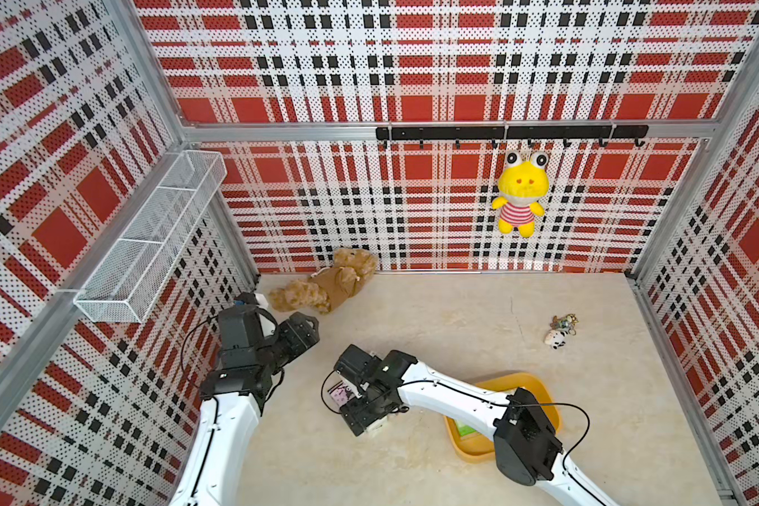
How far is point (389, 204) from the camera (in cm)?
110.3
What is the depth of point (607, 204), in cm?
110.1
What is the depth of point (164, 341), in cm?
86.1
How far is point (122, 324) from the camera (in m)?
0.760
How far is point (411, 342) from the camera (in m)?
1.087
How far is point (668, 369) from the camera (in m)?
1.048
